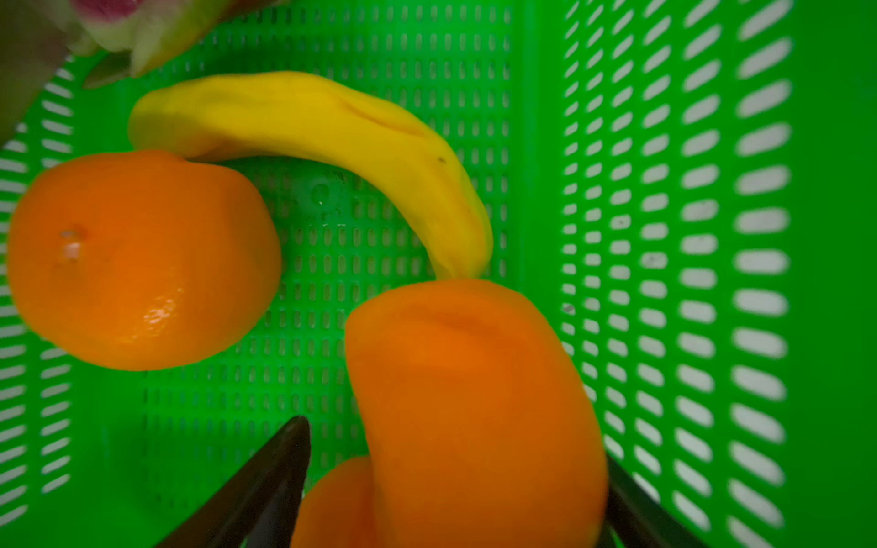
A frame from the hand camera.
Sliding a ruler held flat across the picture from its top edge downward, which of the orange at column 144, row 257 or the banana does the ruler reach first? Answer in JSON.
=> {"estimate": "the banana"}
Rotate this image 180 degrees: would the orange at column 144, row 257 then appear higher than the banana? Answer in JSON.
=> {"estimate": "yes"}
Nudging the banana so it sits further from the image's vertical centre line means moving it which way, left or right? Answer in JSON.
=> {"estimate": "left"}
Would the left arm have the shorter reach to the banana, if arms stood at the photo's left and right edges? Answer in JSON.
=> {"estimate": "yes"}
